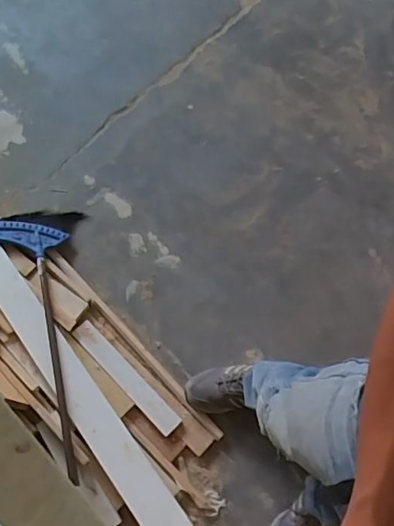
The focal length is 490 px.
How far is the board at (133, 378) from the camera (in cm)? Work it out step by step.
Edges: (79, 325), (175, 429)
Real size ≈ 36.7 cm
Size in the image = √((175 − 79)² + (429 − 325)²) = 142 px
Distance from the camera = focal length × real size / size in the image = 490 × 36.7 / 142 = 126.6 cm
